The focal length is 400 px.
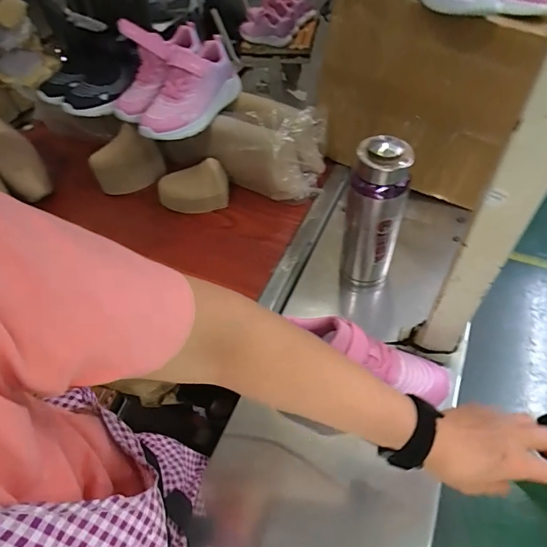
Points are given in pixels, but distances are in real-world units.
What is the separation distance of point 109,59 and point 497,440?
34.52 inches

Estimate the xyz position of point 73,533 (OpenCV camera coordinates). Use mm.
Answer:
(-110, 142, 218)

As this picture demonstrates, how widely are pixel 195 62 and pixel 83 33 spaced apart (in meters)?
0.319

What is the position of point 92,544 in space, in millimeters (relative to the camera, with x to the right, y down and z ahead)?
(-103, 154, 227)

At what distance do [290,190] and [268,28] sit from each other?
111.4 cm

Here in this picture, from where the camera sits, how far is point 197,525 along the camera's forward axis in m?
0.485

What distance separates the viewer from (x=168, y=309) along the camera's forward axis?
0.823ft

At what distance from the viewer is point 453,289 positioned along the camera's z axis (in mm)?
438

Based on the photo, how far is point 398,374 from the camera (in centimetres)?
48.4

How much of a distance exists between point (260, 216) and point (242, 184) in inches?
3.11

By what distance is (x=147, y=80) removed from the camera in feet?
2.361

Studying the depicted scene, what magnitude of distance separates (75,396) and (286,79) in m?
1.902

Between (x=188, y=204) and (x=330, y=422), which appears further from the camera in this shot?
(x=188, y=204)

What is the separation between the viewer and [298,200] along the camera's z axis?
0.733 meters

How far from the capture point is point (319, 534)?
46.3 centimetres

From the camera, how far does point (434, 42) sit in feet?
2.007

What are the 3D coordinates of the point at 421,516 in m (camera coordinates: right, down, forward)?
(0.166, 0.273, 0.448)

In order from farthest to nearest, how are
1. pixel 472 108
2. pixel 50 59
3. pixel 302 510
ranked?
pixel 50 59 → pixel 472 108 → pixel 302 510

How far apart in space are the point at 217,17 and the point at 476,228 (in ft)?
6.632

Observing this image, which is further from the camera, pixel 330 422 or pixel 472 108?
pixel 472 108

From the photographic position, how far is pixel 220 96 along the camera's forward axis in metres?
0.707

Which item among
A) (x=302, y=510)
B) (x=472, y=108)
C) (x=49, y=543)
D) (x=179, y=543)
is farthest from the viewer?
(x=472, y=108)

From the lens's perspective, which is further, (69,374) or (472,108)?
(472,108)
